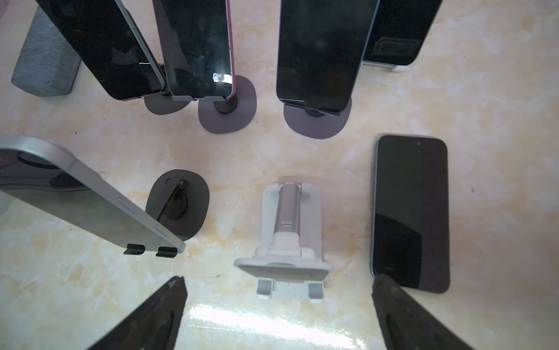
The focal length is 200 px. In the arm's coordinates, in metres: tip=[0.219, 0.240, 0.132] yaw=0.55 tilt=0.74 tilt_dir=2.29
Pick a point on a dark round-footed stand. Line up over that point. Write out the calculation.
Dark round-footed stand: pixel (178, 206)
Where the gripper would land: (283, 273)
Offset right in the image ~ -0.137 m
Offset up in the image ~ 0.054 m
Image right, in the arm's axes = (cos(yaw), sin(yaw)) = (cos(0.55), sin(0.55)) = (0.853, 0.523)
Image up, in the arm's axes = (-sin(yaw), cos(yaw)) = (-0.523, 0.853)
Move = offset right * image right + offset up * image up = -0.137 * (0.853, 0.523) + 0.054 * (-0.523, 0.853) = (-0.145, -0.026) m
Goal = tip + move = (0.219, 0.240) + (-0.145, -0.026) = (0.074, 0.214) m
Distance to move = sqrt((-0.145)**2 + (-0.026)**2) = 0.147 m
Already lined up (within 0.02 m)? 0.147 >= 0.02, so no
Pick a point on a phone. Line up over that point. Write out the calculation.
Phone: pixel (411, 211)
Where the gripper would land: (283, 273)
Offset right in the image ~ 0.123 m
Offset up in the image ~ 0.041 m
Image right, in the arm's axes = (cos(yaw), sin(yaw)) = (cos(0.55), sin(0.55)) = (0.853, 0.523)
Image up, in the arm's axes = (-sin(yaw), cos(yaw)) = (-0.523, 0.853)
Move = offset right * image right + offset up * image up = 0.123 * (0.853, 0.523) + 0.041 * (-0.523, 0.853) = (0.083, 0.099) m
Goal = tip + move = (0.219, 0.240) + (0.083, 0.099) = (0.302, 0.339) m
Distance to move = sqrt(0.083**2 + 0.099**2) = 0.129 m
Already lined up (within 0.02 m)? 0.129 >= 0.02, so no
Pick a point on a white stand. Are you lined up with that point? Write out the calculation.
White stand: pixel (287, 230)
Where the gripper would land: (283, 273)
Offset right in the image ~ 0.000 m
Offset up in the image ~ 0.025 m
Image right, in the arm's axes = (cos(yaw), sin(yaw)) = (cos(0.55), sin(0.55)) = (0.853, 0.523)
Image up, in the arm's axes = (-sin(yaw), cos(yaw)) = (-0.523, 0.853)
Move = offset right * image right + offset up * image up = 0.000 * (0.853, 0.523) + 0.025 * (-0.523, 0.853) = (-0.013, 0.021) m
Goal = tip + move = (0.219, 0.240) + (-0.013, 0.021) = (0.206, 0.261) m
Distance to move = sqrt((-0.013)**2 + 0.021**2) = 0.025 m
Lined up (within 0.02 m)? 0.025 >= 0.02, so no
